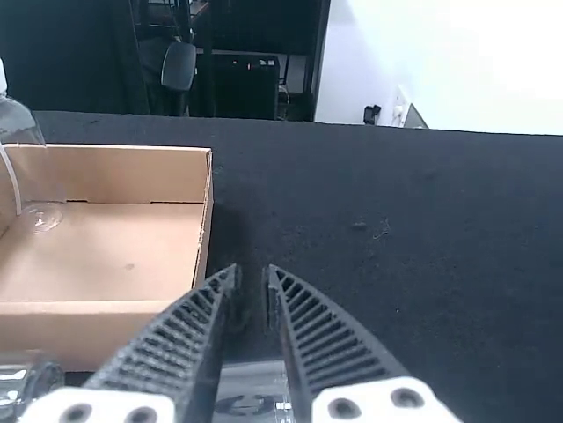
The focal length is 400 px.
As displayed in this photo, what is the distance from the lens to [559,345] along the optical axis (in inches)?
8.87

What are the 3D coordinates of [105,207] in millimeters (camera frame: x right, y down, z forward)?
(-138, -1, 324)

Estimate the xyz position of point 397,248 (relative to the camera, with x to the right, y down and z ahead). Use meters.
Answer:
(0.085, 0.028, 0.279)

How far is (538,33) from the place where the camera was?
628mm

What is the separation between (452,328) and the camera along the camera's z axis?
232mm

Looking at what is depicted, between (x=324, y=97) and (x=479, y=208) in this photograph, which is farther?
(x=324, y=97)

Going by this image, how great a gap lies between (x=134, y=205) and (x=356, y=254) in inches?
7.17

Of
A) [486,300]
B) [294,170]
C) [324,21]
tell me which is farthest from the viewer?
[324,21]

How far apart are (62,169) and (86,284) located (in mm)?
99

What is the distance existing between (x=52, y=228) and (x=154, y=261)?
90mm

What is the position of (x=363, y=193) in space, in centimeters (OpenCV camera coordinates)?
(7.2, -1.3, 32.6)

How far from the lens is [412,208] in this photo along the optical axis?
0.312 m

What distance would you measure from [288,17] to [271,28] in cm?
7.4

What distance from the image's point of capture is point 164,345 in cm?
9.4

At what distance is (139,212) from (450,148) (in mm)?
285

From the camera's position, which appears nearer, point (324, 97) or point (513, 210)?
point (513, 210)

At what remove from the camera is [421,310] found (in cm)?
24.1

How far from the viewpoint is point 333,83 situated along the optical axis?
5.407ft

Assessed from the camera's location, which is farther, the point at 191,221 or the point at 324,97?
the point at 324,97

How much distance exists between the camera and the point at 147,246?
292mm

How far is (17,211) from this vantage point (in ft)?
1.019

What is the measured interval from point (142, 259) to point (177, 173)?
73mm

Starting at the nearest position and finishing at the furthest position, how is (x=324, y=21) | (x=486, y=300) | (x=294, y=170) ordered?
(x=486, y=300) → (x=294, y=170) → (x=324, y=21)
